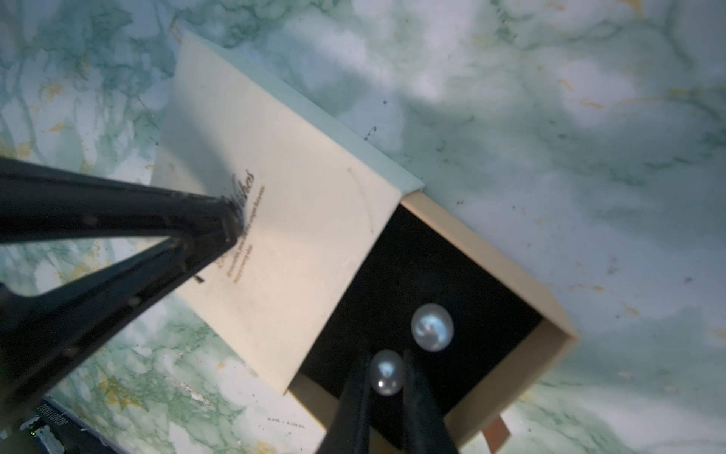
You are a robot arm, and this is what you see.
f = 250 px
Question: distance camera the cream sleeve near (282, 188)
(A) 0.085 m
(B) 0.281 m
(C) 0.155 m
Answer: A

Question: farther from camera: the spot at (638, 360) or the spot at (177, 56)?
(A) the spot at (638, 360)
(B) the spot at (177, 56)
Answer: B

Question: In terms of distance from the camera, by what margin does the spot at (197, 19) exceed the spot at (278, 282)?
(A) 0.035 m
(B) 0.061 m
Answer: A

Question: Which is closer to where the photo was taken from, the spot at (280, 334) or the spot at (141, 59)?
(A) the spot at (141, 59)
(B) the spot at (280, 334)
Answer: B

